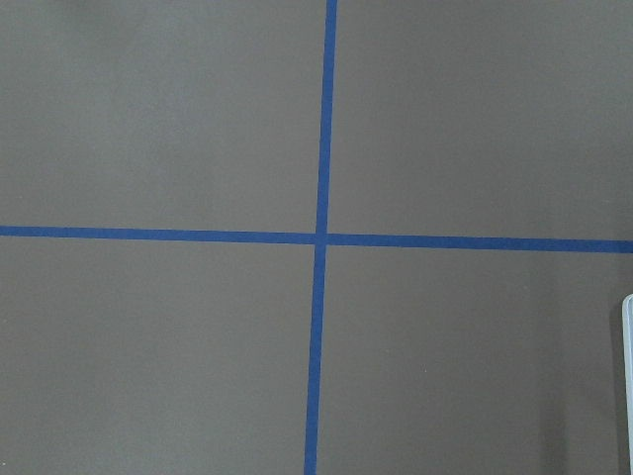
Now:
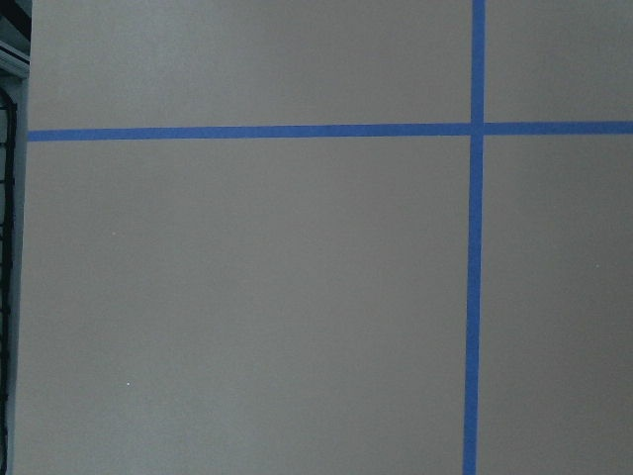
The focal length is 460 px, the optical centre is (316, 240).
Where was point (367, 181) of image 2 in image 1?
[224, 282]
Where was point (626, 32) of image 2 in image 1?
[451, 156]
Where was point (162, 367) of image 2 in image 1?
[36, 448]
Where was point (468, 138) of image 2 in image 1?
[313, 246]
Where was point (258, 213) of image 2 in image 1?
[130, 307]
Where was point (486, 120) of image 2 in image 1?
[328, 231]
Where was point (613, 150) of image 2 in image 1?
[439, 263]
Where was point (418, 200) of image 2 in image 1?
[268, 301]
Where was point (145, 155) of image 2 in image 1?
[40, 251]
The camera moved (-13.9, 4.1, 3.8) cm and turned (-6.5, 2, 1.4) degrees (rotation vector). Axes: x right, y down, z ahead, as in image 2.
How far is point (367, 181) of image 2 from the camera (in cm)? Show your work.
In image 1: (224, 282)
Lens distortion: small
Corrected for the turn = (224, 282) rotated by (6.5, -2, -1.4) degrees = (208, 232)
Parallax in x = 208 - 367 = -159 px
Pixels from centre = 208 - 316 = -108 px
Depth = (focal length * move right - pixels from centre * move ahead) / parallax = (460 * (-13.9) - (-108) * 3.8) / (-159) = (-6394 - (-410.4)) / (-159) = -5983.6 / (-159) = 37.6 cm
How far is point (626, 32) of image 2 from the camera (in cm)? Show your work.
In image 1: (451, 156)
Lens distortion: small
Corrected for the turn = (451, 156) rotated by (6.5, -2, -1.4) degrees = (434, 99)
Parallax in x = 434 - 626 = -192 px
Pixels from centre = 434 - 316 = 118 px
Depth = (focal length * move right - pixels from centre * move ahead) / parallax = (460 * (-13.9) - 118 * 3.8) / (-192) = (-6394 - 448.4) / (-192) = -6842.4 / (-192) = 35.6 cm
